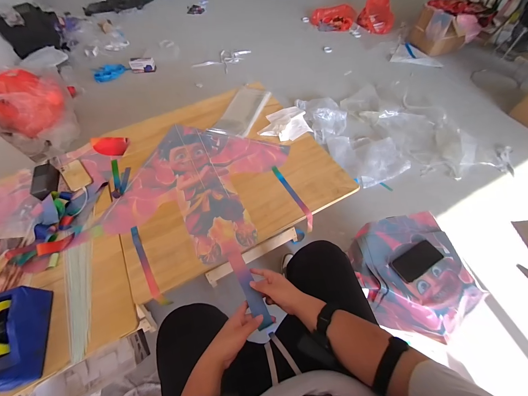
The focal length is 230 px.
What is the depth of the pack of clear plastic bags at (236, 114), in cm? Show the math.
Opposite edges: (208, 129), (271, 93)
Physical size across the view ≈ 33.6 cm
Apparent size = √((271 - 208)² + (129 - 93)²) = 73 px
Distance = focal length · physical size / apparent size = 230 · 33.6 / 73 = 105.9 cm
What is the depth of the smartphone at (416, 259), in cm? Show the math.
Opposite edges: (398, 276), (434, 246)
Physical size across the view ≈ 15.2 cm
Apparent size = √((434 - 398)² + (276 - 246)²) = 47 px
Distance = focal length · physical size / apparent size = 230 · 15.2 / 47 = 74.4 cm
